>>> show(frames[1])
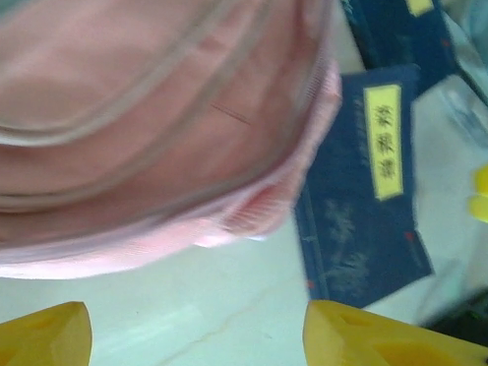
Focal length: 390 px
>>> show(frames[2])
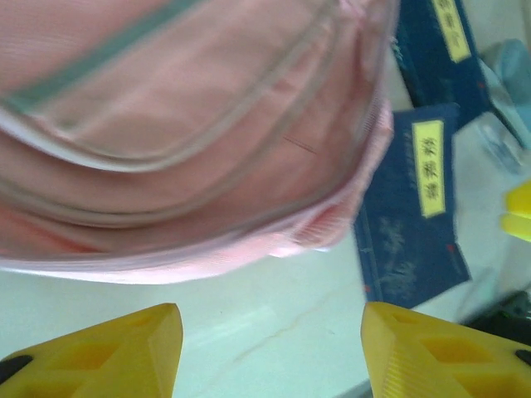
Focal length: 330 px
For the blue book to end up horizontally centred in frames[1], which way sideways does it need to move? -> left
